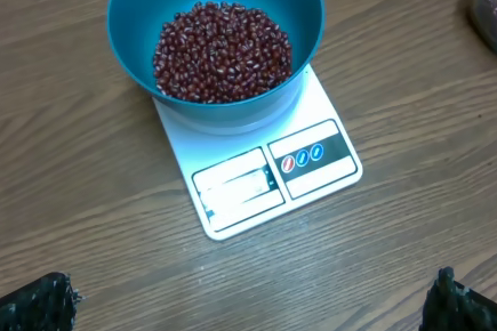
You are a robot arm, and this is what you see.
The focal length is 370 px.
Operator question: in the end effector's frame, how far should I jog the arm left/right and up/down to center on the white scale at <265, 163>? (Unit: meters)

0.010 meters to the right, 0.073 meters down.

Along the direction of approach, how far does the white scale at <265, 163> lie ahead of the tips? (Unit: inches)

Roughly 8.9 inches.

